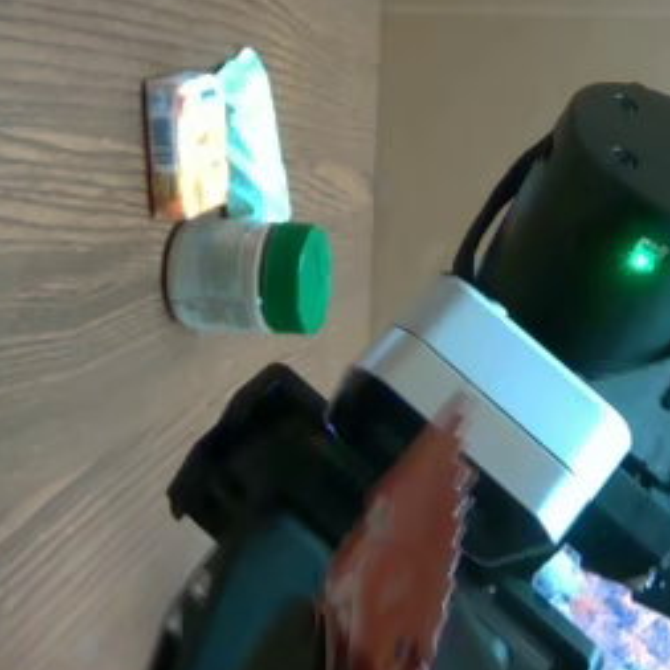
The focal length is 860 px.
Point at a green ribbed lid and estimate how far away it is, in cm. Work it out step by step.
Location: (295, 274)
Opposite edges: (296, 223), (296, 332)
Size in pixels = 332 − 223 = 109 px
Real size ≈ 6.1 cm
Distance from the camera = focal length × real size ÷ size in pixels = 860 × 6.1 ÷ 109 = 48.1 cm
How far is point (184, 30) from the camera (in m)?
0.507
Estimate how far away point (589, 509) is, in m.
0.144
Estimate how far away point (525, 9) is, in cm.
93.4
